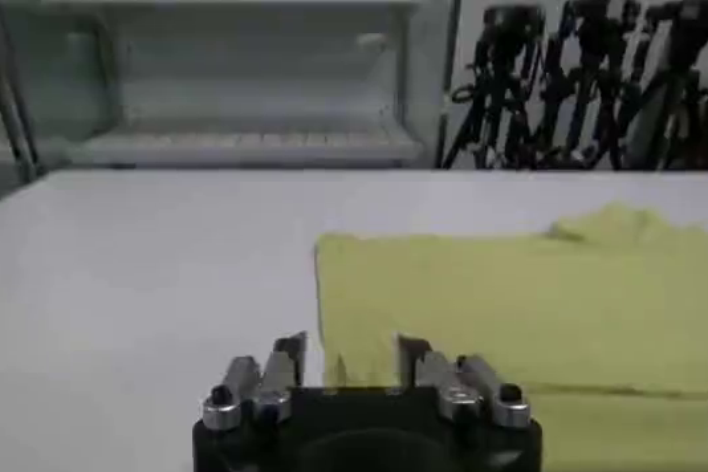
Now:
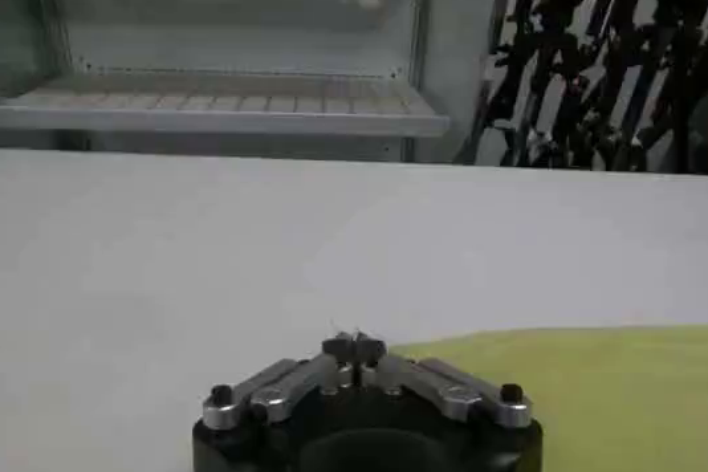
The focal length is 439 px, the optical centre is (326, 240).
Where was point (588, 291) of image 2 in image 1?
[473, 227]
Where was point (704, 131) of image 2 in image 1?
[638, 147]
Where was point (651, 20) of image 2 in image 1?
[579, 64]
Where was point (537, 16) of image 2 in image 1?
[490, 64]
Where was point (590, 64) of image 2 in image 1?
[527, 99]
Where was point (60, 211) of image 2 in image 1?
[176, 201]
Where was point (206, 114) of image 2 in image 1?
[237, 147]
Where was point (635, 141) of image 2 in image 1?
[579, 157]
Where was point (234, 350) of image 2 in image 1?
[288, 250]
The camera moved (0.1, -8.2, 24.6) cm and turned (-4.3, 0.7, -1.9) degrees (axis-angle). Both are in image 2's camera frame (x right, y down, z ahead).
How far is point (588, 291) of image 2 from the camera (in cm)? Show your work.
Same point in image 1: (473, 227)
Lens distortion: small
Corrected for the turn = (473, 227) rotated by (4.3, -0.7, 1.9) degrees = (469, 199)
Shift in x = 469 - 588 = -119 px
Pixels from centre = 469 - 326 = 143 px
Depth = (focal length · move right - pixels from centre · move ahead) / shift = (439 · 0.1 - 143 · 24.6) / (-119) = (43.9 - 3517.8) / (-119) = -3473.9 / (-119) = 29.2 cm
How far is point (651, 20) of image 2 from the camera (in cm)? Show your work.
Same point in image 1: (579, 64)
Lens distortion: small
Corrected for the turn = (579, 64) rotated by (4.3, -0.7, 1.9) degrees = (586, 35)
Shift in x = 586 - 651 = -65 px
Pixels from centre = 586 - 326 = 260 px
Depth = (focal length · move right - pixels from centre · move ahead) / shift = (439 · 0.1 - 260 · 24.6) / (-65) = (43.9 - 6396) / (-65) = -6352.1 / (-65) = 97.7 cm
